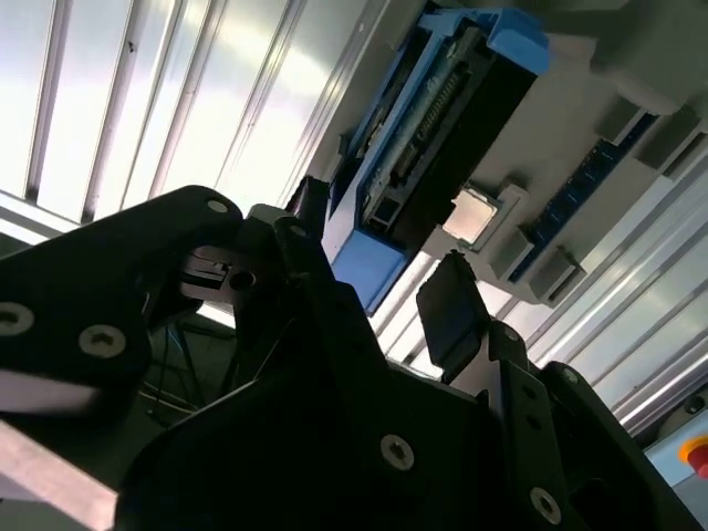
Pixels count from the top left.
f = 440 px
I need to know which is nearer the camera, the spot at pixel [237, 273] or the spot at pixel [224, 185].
The spot at pixel [237, 273].
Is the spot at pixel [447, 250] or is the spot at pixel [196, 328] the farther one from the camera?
The spot at pixel [196, 328].
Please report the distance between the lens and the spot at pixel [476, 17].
133 millimeters.
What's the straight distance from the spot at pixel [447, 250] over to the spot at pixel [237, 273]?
239 millimeters.
